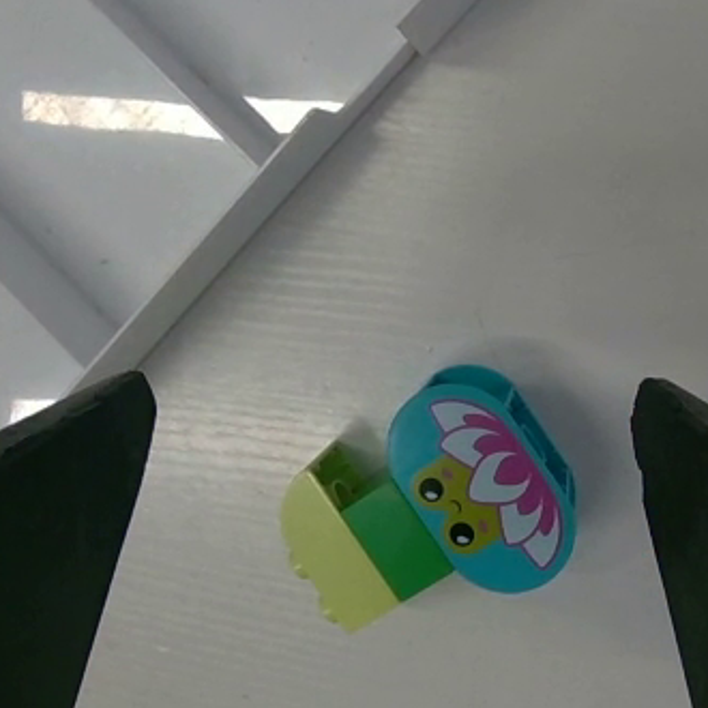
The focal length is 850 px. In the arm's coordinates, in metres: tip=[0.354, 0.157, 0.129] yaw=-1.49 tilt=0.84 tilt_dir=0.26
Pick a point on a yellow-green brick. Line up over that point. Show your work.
Yellow-green brick: pixel (340, 533)
Where the gripper would land: (475, 334)
Offset right in the image ≈ -0.035 m
Offset up in the image ≈ -0.055 m
Image right, in the arm's axes = (cos(yaw), sin(yaw)) = (cos(-1.49), sin(-1.49)) = (0.081, -0.997)
Image up, in the arm's axes = (-sin(yaw), cos(yaw)) = (0.997, 0.081)
Move = offset right × image right + offset up × image up = -0.035 × (0.081, -0.997) + (-0.055) × (0.997, 0.081) = (-0.058, 0.030) m
Target = tip + move = (0.354, 0.157) + (-0.058, 0.030) = (0.296, 0.187) m
Distance to move = √((-0.058)² + 0.030²) = 0.065 m
Lined up to begin with (within 0.02 m)? 0.065 ≥ 0.02, so no
